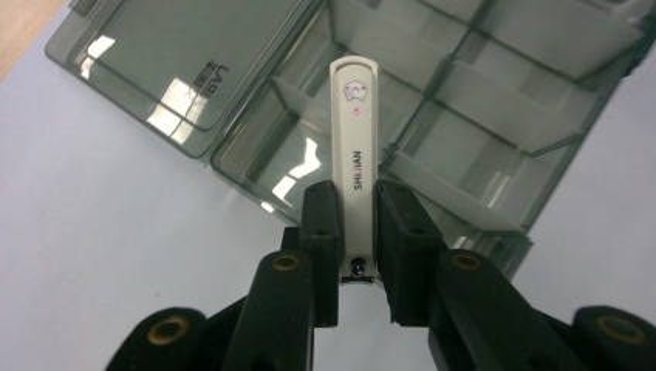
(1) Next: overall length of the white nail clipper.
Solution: 6.3 cm
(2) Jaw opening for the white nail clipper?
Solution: 1.2 cm
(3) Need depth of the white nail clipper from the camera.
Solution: 9.3 cm
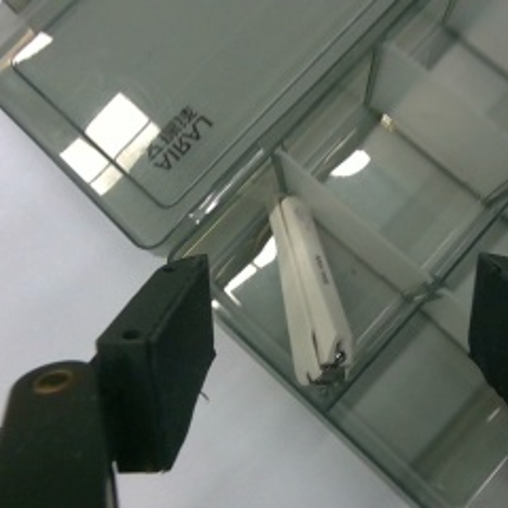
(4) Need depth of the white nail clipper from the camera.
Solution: 13.8 cm
